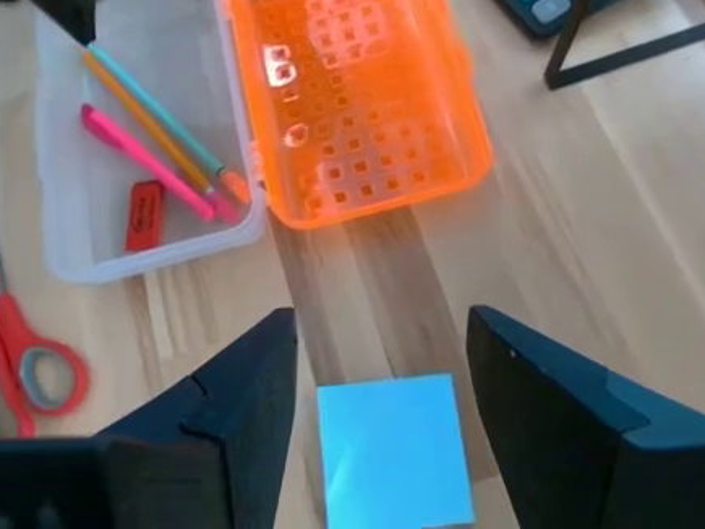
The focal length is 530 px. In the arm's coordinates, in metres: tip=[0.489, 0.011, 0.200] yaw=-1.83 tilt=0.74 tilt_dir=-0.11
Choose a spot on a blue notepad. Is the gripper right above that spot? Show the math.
Blue notepad: pixel (394, 438)
Spot straight below the gripper: (404, 399)
Error right in the image ≈ -0.007 m
Error up in the image ≈ -0.020 m
Image right, in the arm's axes = (cos(yaw), sin(yaw)) = (cos(-1.83), sin(-1.83)) = (-0.256, -0.967)
Image up, in the arm's axes = (-sin(yaw), cos(yaw)) = (0.967, -0.256)
Move = error right × image right + error up × image up = -0.007 × (-0.256, -0.967) + (-0.020) × (0.967, -0.256) = (-0.018, 0.012) m
New position = tip + move = (0.489, 0.011) + (-0.018, 0.012) = (0.471, 0.023) m
Length of the move = √((-0.018)² + 0.012²) = 0.022 m
Lined up (within 0.02 m)? 0.022 ≥ 0.02, so no
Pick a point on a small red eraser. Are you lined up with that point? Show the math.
Small red eraser: pixel (145, 215)
Spot straight below the gripper: (404, 399)
Error right in the image ≈ -0.162 m
Error up in the image ≈ 0.114 m
Image right, in the arm's axes = (cos(yaw), sin(yaw)) = (cos(-1.83), sin(-1.83)) = (-0.256, -0.967)
Image up, in the arm's axes = (-sin(yaw), cos(yaw)) = (0.967, -0.256)
Move = error right × image right + error up × image up = -0.162 × (-0.256, -0.967) + 0.114 × (0.967, -0.256) = (0.152, 0.127) m
New position = tip + move = (0.489, 0.011) + (0.152, 0.127) = (0.641, 0.138) m
Length of the move = √(0.152² + 0.127²) = 0.198 m
Lined up (within 0.02 m)? 0.198 ≥ 0.02, so no
